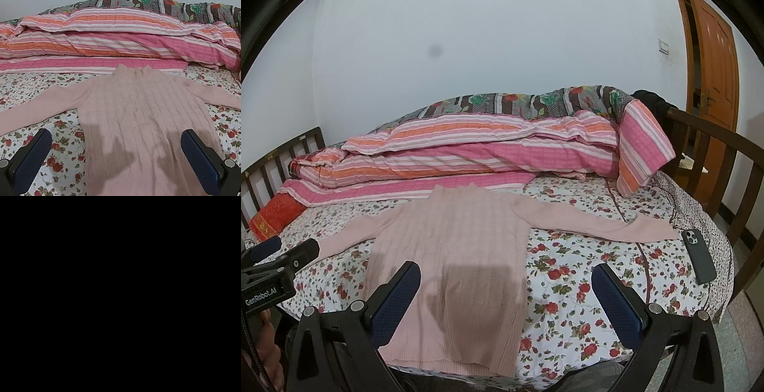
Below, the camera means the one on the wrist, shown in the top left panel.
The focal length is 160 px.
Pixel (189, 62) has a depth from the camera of 0.69 meters.
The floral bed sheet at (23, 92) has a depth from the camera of 0.47 meters.
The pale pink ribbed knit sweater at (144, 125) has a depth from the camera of 0.38 meters.
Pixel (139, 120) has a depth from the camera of 0.39 meters.
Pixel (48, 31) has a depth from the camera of 0.58 meters.
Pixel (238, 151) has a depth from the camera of 0.30 meters.
